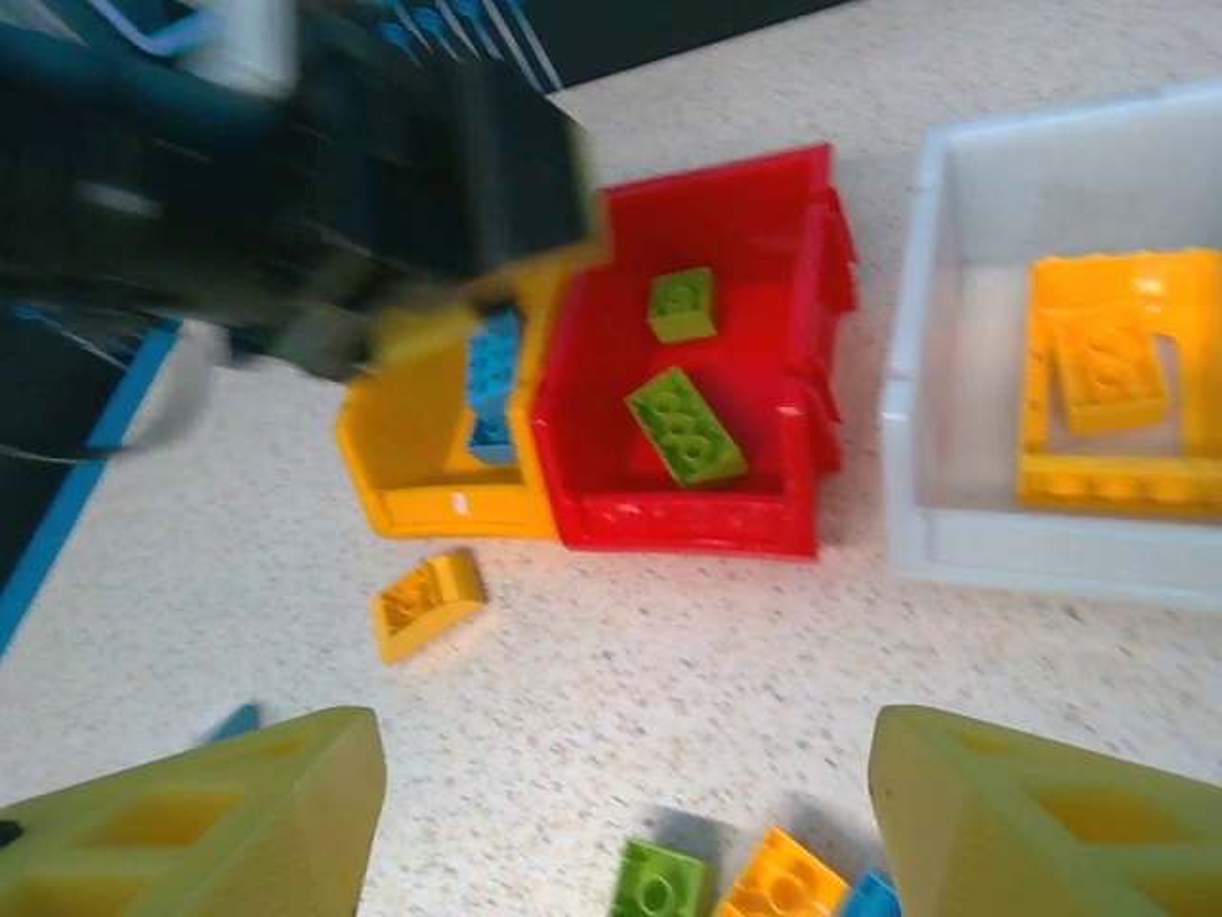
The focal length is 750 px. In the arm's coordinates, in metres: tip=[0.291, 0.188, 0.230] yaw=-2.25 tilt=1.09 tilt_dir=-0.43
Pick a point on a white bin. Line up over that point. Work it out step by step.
White bin: pixel (1117, 176)
Where the gripper would land: (893, 873)
Gap right in the picture ≈ 0.141 m
Gap up in the picture ≈ 0.233 m
Picture right, in the arm's axes = (cos(yaw), sin(yaw)) = (cos(-2.25), sin(-2.25)) = (-0.628, -0.778)
Picture up, in the arm's axes = (-sin(yaw), cos(yaw)) = (0.778, -0.628)
Move = gap right × picture right + gap up × picture up = 0.141 × (-0.628, -0.778) + 0.233 × (0.778, -0.628) = (0.093, -0.256) m
Goal = tip + move = (0.291, 0.188) + (0.093, -0.256) = (0.384, -0.068) m
Distance to move = √(0.093² + (-0.256)²) = 0.272 m
Lined up already (within 0.02 m)? 0.272 ≥ 0.02, so no
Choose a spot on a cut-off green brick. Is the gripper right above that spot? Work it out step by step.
Cut-off green brick: pixel (663, 883)
Where the gripper would land: (893, 873)
Gap right in the picture ≈ -0.078 m
Gap up in the picture ≈ -0.002 m
Picture right, in the arm's axes = (cos(yaw), sin(yaw)) = (cos(-2.25), sin(-2.25)) = (-0.628, -0.778)
Picture up, in the arm's axes = (-sin(yaw), cos(yaw)) = (0.778, -0.628)
Move = gap right × picture right + gap up × picture up = -0.078 × (-0.628, -0.778) + (-0.002) × (0.778, -0.628) = (0.047, 0.062) m
Goal = tip + move = (0.291, 0.188) + (0.047, 0.062) = (0.338, 0.250) m
Distance to move = √(0.047² + 0.062²) = 0.078 m
Lined up (within 0.02 m)? 0.078 ≥ 0.02, so no
